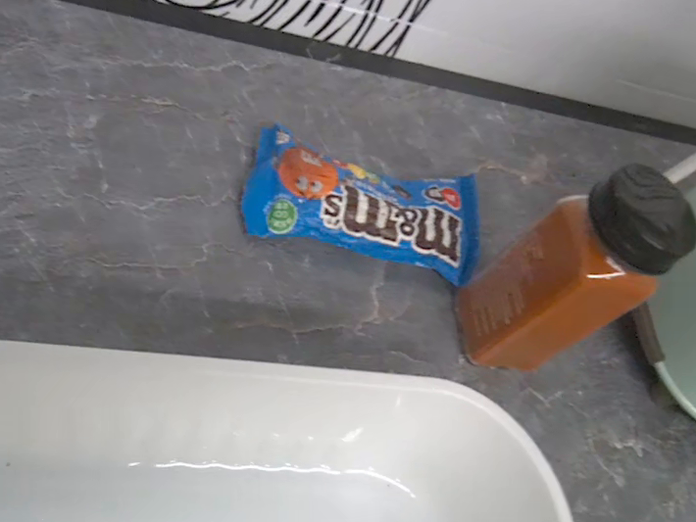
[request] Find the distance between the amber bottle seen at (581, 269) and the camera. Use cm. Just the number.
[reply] 27.2
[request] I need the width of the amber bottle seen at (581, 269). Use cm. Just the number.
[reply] 5.2
